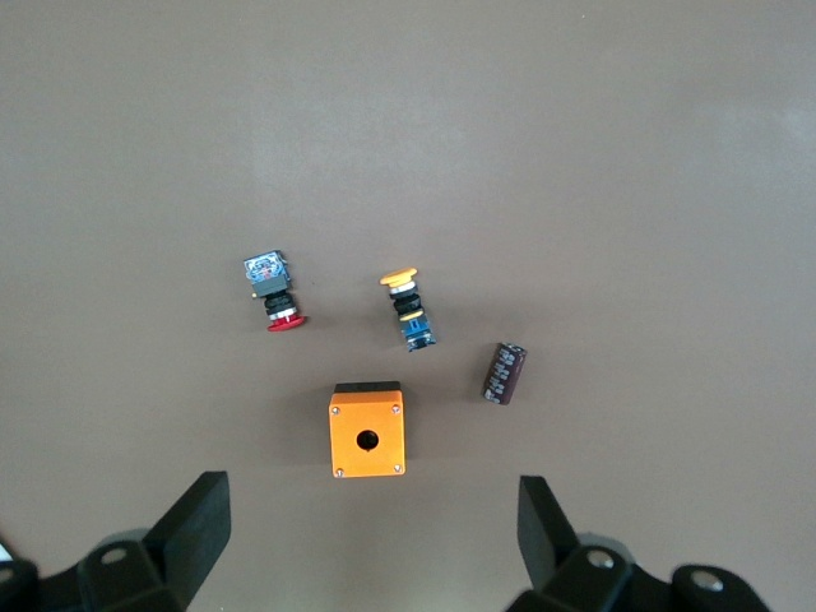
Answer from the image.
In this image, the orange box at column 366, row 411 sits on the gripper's left.
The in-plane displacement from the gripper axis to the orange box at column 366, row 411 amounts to 0.030 m to the left and 0.078 m down.
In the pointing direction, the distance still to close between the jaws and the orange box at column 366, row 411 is 0.312 m.
